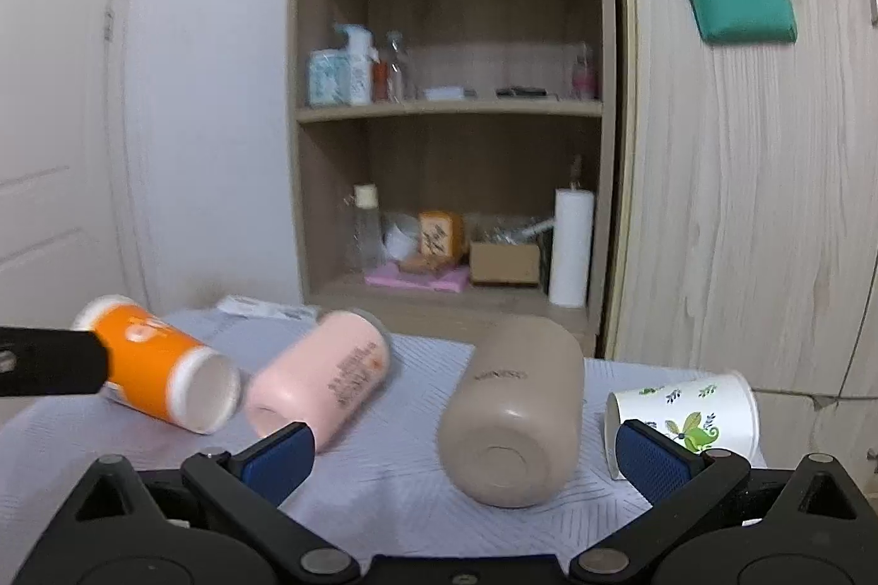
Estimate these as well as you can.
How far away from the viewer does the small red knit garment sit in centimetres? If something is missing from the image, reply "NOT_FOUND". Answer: NOT_FOUND
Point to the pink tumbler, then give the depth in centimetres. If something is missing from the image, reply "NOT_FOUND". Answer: (x=318, y=382), 26.6 centimeters
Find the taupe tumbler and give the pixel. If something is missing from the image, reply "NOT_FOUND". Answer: (x=514, y=413)
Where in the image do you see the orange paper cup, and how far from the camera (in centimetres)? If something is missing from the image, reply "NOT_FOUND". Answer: (x=160, y=372), 26.2 centimeters
